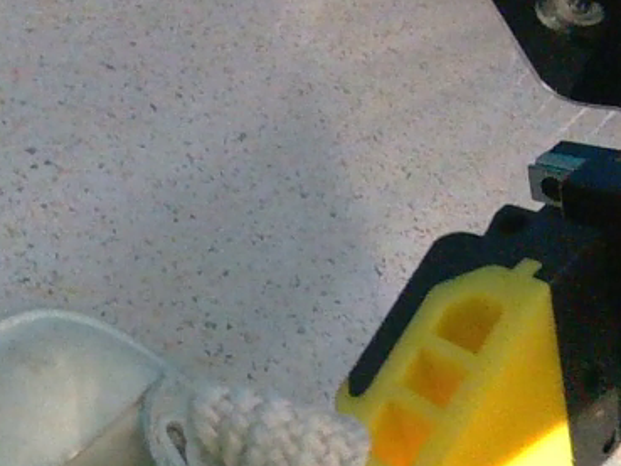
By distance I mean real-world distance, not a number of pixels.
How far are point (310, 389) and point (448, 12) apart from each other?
420 millimetres

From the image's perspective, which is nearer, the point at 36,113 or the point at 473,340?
the point at 473,340

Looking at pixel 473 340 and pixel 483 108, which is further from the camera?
pixel 483 108

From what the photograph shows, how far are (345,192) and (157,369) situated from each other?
0.632 feet

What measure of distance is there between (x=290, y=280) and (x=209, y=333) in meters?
0.052

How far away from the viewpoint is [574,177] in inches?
5.03

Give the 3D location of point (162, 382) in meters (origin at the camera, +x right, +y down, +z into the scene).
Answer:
(-0.039, 0.039, 0.166)

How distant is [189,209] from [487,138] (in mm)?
246

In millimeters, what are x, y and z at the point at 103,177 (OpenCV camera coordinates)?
(-89, -24, 275)

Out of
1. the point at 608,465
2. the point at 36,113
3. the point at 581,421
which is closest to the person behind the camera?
the point at 581,421

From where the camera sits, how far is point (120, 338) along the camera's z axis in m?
0.175

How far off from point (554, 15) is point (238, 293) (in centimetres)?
18.5

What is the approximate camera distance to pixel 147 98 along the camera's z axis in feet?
1.060

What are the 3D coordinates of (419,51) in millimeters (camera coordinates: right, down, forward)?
(79, -132, 501)

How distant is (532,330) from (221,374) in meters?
0.149

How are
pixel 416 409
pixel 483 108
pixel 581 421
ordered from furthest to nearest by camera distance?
pixel 483 108
pixel 581 421
pixel 416 409

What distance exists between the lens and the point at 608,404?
0.142m

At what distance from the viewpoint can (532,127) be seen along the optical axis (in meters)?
0.503

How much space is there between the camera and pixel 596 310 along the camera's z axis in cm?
12.6

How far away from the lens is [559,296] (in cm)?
11.6

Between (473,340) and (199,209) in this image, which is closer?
(473,340)

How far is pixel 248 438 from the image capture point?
0.202 ft

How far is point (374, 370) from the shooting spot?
12.1cm
